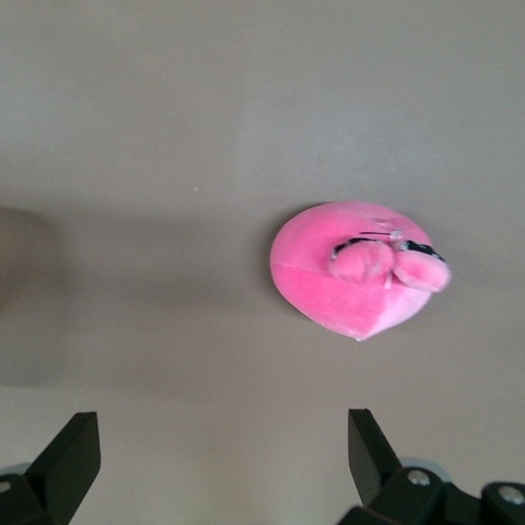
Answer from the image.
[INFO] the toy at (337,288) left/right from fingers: right: 0.10 metres
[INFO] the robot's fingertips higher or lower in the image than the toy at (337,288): lower
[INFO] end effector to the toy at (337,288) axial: 0.27 metres
